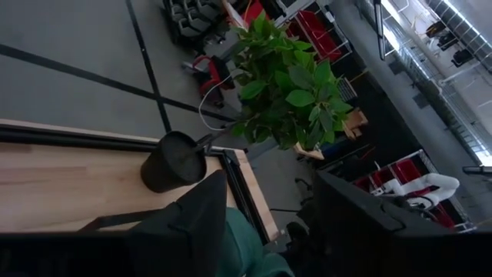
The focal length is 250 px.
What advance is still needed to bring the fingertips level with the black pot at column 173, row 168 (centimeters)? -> Around 33.2 centimeters to go.
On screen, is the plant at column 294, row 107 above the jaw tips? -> Yes.
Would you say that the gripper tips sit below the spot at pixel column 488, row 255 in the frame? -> No.
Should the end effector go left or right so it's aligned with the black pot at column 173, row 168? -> Looks like left.
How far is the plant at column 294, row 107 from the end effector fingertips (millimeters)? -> Roughly 263 millimeters.
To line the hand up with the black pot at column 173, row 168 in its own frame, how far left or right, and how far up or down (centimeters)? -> Move 15.4 centimeters to the left and 15.8 centimeters down.
